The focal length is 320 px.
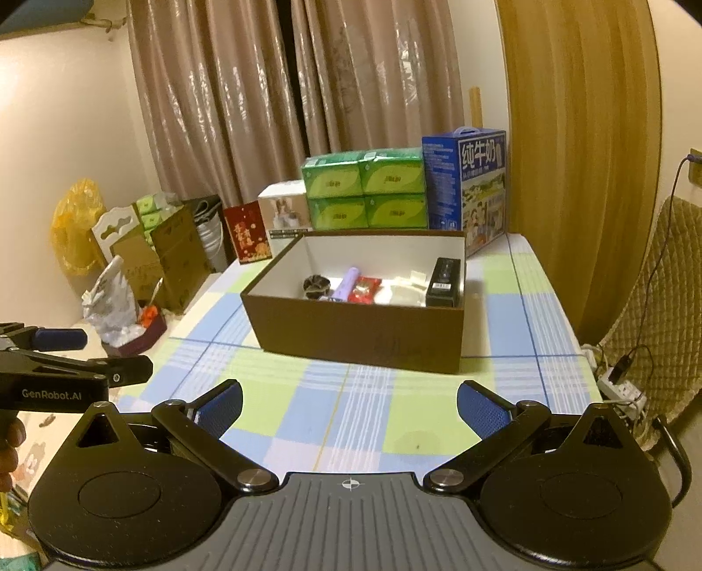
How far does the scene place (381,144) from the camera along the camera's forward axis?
1.476 m

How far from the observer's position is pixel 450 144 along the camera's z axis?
56.9 centimetres

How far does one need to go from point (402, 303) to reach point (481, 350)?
17.3 centimetres

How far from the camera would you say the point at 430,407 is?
0.415 m

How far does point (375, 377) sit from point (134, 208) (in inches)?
63.54

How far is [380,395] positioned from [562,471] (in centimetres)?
40.6

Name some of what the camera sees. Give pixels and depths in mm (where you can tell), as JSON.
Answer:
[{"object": "brown cardboard box", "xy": [355, 334], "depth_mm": 465}, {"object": "black box", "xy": [444, 276], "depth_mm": 522}, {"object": "dark hair tie", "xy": [316, 283]}, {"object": "red snack packet", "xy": [364, 290], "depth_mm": 625}]

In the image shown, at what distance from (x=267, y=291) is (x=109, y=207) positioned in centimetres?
175.8

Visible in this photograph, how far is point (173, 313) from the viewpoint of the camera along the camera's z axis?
4.112 feet

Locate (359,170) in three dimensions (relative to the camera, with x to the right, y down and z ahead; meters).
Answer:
(0.019, -0.278, 0.646)

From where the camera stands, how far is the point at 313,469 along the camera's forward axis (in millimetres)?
360

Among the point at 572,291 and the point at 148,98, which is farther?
the point at 148,98

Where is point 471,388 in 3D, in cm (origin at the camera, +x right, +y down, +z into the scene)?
(4.6, 3.2, 11.7)

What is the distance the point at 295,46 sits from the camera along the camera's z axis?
122.2 cm

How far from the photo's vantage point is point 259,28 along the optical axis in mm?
1180

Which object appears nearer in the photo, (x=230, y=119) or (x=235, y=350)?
(x=235, y=350)

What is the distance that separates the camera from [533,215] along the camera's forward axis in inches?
29.40

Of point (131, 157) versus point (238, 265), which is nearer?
point (238, 265)
